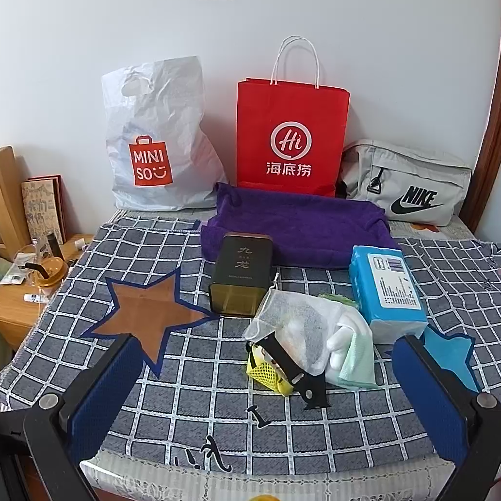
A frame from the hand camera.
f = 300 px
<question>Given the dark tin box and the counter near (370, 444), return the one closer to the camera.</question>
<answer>The counter.</answer>
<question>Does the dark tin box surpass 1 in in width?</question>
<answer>Yes.</answer>
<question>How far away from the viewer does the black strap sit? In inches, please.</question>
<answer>12.7 in.</answer>
